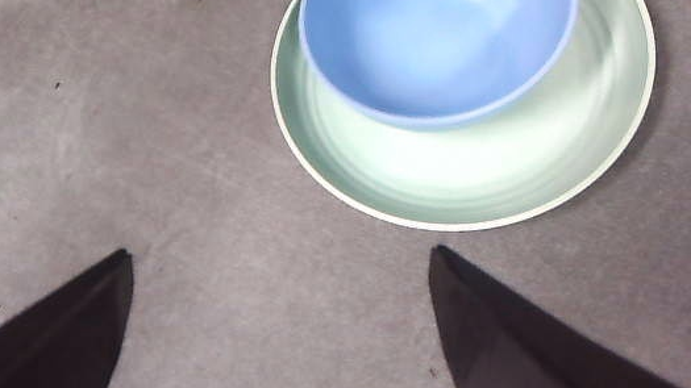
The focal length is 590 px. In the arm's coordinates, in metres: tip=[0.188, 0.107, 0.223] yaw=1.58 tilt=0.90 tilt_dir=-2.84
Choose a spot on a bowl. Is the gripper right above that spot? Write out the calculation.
Bowl: pixel (442, 8)
Spot straight below the gripper: (417, 364)
Gap right in the image ≈ 0.036 m
Gap up in the image ≈ 0.201 m
Image right, in the arm's axes = (cos(yaw), sin(yaw)) = (cos(1.58), sin(1.58)) = (-0.009, 1.000)
Image up, in the arm's axes = (-sin(yaw), cos(yaw)) = (-1.000, -0.009)
Move = gap right × image right + gap up × image up = 0.036 × (-0.009, 1.000) + 0.201 × (-1.000, -0.009) = (-0.201, 0.034) m
Target = tip + move = (0.188, 0.107) + (-0.201, 0.034) = (-0.013, 0.141) m
Distance to move = √((-0.201)² + 0.034²) = 0.204 m
Lined up (within 0.02 m)? 0.204 ≥ 0.02, so no
